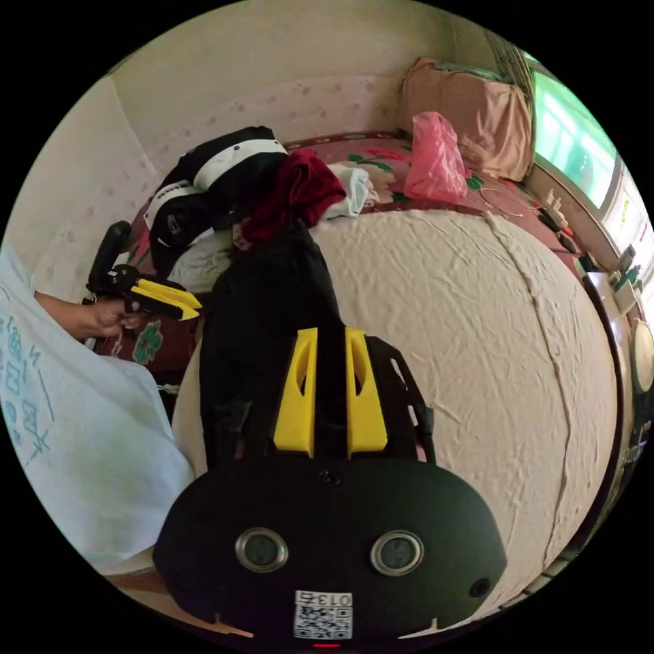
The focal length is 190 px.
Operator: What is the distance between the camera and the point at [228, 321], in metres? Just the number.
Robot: 0.331
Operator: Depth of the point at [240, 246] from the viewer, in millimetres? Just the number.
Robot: 564
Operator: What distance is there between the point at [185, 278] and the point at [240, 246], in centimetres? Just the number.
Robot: 20.7
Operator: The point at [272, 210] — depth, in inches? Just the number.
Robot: 18.0
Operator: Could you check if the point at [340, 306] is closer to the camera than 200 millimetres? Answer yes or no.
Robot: no
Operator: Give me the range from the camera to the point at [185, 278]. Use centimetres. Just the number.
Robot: 47.8
